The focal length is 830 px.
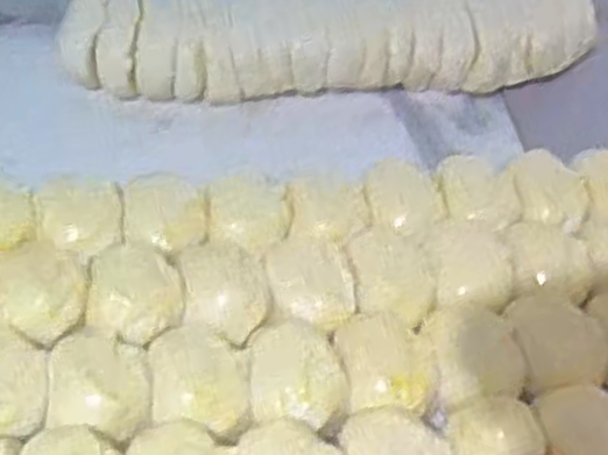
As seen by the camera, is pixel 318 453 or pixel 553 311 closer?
pixel 318 453

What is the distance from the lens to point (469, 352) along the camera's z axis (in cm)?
43.8

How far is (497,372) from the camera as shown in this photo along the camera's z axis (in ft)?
1.409

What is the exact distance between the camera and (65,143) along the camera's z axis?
561 millimetres

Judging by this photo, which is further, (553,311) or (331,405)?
(553,311)

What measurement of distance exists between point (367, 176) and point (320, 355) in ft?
0.445

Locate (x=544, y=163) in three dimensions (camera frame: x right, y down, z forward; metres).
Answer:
(0.151, -0.040, 0.524)

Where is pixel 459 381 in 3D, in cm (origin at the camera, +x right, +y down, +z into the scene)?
(8.0, 7.9, 42.6)

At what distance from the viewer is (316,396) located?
1.343ft

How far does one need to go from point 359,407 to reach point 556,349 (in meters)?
0.114

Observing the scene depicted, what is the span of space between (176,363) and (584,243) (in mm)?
244

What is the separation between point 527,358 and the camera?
43.6cm

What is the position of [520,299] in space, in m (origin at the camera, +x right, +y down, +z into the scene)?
(0.120, 0.040, 0.460)

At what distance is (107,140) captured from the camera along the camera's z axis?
565mm

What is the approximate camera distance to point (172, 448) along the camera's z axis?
0.372 m

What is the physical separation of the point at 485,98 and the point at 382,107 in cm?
8.2

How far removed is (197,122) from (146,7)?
0.084 meters

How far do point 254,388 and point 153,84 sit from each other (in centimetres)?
24.7

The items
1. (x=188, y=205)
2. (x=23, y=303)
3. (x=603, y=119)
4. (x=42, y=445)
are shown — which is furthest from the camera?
(x=603, y=119)

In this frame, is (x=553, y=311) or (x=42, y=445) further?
(x=553, y=311)

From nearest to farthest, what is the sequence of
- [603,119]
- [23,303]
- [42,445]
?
[42,445] → [23,303] → [603,119]

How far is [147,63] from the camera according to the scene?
0.562m

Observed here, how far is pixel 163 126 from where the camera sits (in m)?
0.574
